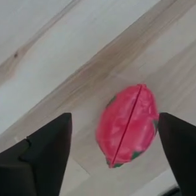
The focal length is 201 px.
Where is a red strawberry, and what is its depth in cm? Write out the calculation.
Position in the image: (127, 125)
Opposite edges: (95, 140), (157, 110)
Size in the image = √((157 - 95)² + (140 - 110)²) = 69 px
True size ≈ 5.5 cm
Distance = focal length · true size / size in the image = 201 · 5.5 / 69 = 16.0 cm
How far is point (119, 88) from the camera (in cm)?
18.7
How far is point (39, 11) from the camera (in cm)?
16.9
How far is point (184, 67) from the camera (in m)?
0.185
